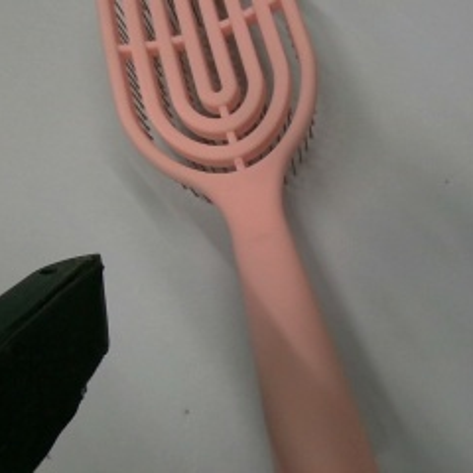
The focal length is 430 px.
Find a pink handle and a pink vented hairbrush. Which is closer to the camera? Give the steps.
Pink handle: pixel (314, 424), depth ≈ 12.6 cm
Pink vented hairbrush: pixel (211, 58), depth ≈ 16.1 cm
Depths: 12.6 < 16.1
Answer: pink handle
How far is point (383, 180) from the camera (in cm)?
17.5
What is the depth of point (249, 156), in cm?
15.5
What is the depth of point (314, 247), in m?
0.17
